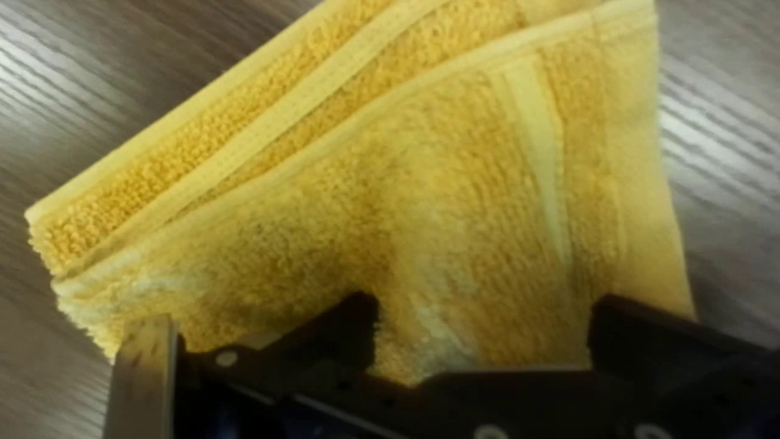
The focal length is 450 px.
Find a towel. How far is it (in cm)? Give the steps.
Pixel: (426, 201)
Edge pixels: (29, 226), (661, 163)
Apparent size = √((661 - 29)² + (226 - 163)²) = 635 px
Actual size ≈ 19.1 cm
Distance = focal length · actual size / apparent size = 450 · 19.1 / 635 = 13.5 cm
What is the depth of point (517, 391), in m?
0.085
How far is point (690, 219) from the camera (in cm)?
13.6
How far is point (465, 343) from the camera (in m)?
0.140
